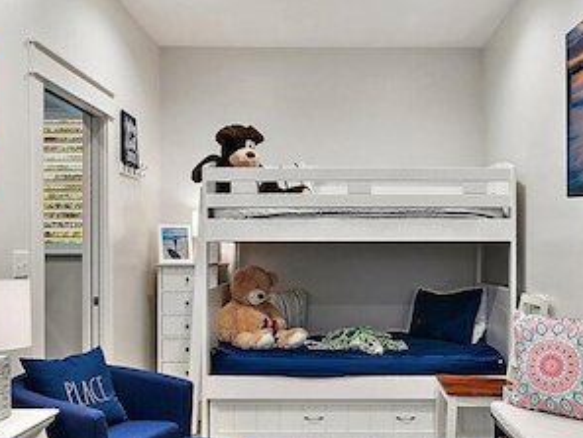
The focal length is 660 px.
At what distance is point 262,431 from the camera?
3996mm

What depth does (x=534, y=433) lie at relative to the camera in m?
2.36

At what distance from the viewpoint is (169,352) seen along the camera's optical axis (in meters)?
4.56

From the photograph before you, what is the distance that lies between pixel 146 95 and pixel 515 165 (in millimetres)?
2664

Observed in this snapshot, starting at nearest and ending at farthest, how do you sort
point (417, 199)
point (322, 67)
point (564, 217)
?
point (564, 217)
point (417, 199)
point (322, 67)

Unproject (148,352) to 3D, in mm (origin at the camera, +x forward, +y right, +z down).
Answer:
(4862, -1028, 975)

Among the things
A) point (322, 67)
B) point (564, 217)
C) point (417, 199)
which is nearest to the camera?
point (564, 217)

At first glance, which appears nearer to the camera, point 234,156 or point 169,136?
point 234,156

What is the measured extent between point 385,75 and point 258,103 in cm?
103

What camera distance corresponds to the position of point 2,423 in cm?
229

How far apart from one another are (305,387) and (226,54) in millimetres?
2759

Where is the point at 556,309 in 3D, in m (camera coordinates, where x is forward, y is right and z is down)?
(3.24, 1.35, 0.46)

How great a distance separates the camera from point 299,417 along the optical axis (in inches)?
157

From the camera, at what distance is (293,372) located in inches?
155

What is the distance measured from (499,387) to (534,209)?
3.37 feet

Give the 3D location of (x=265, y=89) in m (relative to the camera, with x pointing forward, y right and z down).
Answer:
(5.30, -0.19, -1.01)

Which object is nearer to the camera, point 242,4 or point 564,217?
point 564,217

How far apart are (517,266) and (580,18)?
1554mm

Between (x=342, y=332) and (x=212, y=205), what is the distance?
51.5 inches

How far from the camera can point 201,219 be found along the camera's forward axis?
4053mm

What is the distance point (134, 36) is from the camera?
4.72 meters

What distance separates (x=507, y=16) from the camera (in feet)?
14.3

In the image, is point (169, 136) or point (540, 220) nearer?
point (540, 220)
